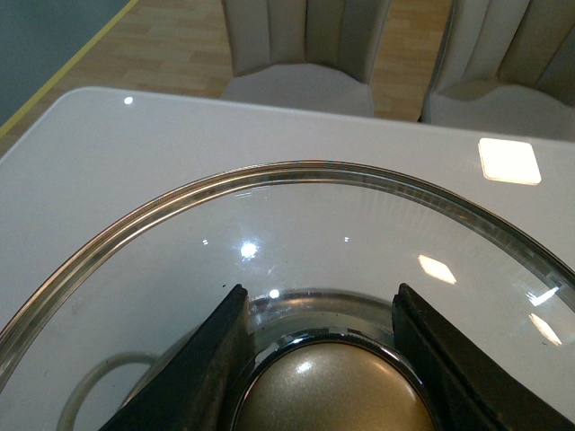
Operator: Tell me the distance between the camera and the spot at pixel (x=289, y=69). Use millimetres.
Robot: Roughly 1176 mm
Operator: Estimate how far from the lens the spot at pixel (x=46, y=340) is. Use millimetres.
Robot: Roughly 144 mm
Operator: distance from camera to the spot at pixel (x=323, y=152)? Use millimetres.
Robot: Roughly 518 mm
